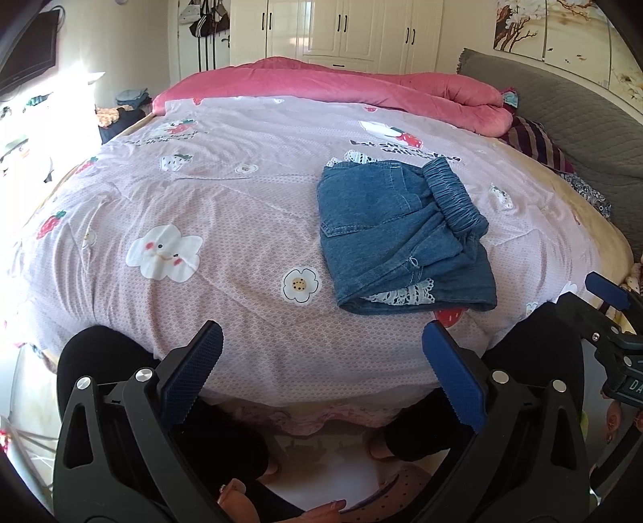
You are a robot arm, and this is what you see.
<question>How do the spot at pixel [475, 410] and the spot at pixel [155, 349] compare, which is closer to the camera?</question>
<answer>The spot at pixel [475, 410].</answer>
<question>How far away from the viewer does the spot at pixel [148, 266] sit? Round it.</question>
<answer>About 8 inches.</answer>
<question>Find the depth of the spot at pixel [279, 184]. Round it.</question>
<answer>About 13 inches.</answer>
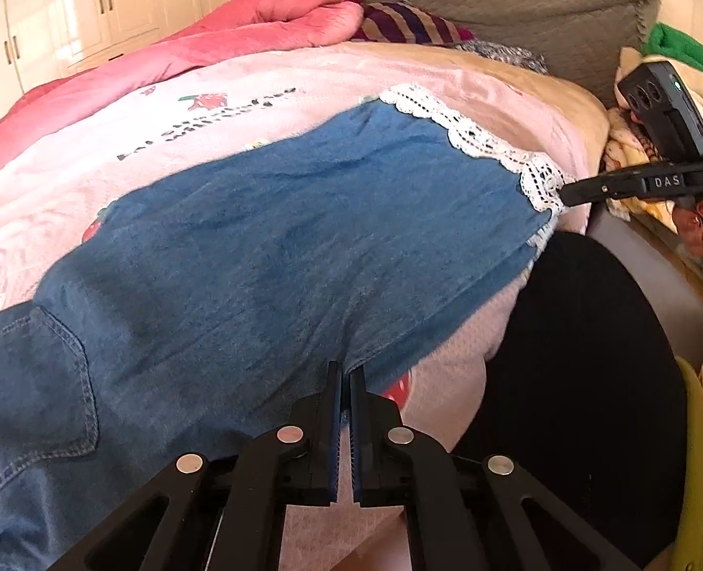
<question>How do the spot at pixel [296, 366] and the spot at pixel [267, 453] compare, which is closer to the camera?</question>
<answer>The spot at pixel [267, 453].</answer>
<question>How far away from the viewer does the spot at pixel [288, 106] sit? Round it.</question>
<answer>About 14 inches.</answer>
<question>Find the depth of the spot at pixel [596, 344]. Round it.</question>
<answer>About 7 inches.</answer>
